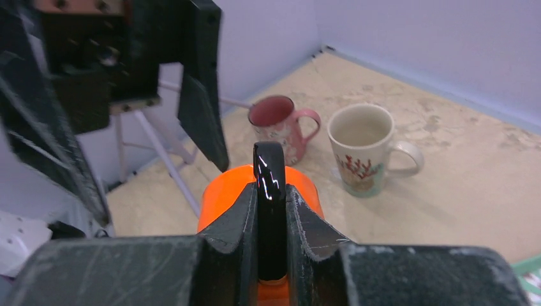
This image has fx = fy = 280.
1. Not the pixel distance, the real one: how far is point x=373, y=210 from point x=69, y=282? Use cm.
46.3 centimetres
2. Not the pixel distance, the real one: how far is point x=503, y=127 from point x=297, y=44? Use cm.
55.3 centimetres
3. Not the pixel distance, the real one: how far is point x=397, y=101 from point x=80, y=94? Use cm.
58.4 centimetres
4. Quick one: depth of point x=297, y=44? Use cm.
82.0 centimetres
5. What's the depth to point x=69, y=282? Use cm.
3.4 centimetres
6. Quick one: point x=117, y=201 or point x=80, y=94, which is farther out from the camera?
Point x=117, y=201
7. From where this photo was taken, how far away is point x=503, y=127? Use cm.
48.7 centimetres
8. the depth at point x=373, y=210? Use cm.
45.2 centimetres
